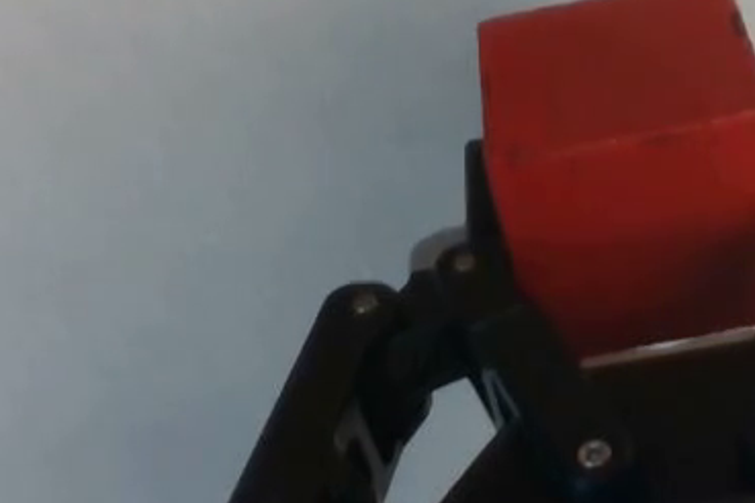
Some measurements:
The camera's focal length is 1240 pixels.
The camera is 12.9 inches above the work surface.
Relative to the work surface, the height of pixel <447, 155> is 0.0 inches.
